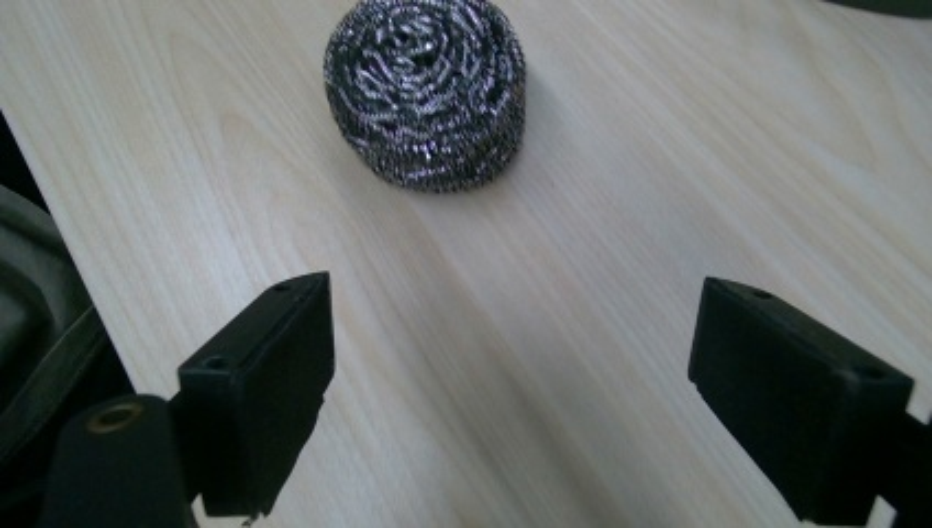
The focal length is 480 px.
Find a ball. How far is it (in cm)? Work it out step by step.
Pixel: (427, 89)
Edges: (328, 96), (524, 96)
Span in the image = 524 - 328 = 196 px
Actual span ≈ 5.5 cm
Depth = focal length * actual span / span in the image = 480 * 5.5 / 196 = 13.5 cm
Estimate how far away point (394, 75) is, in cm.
12.9
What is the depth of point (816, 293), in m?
0.147
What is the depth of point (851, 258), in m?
0.149
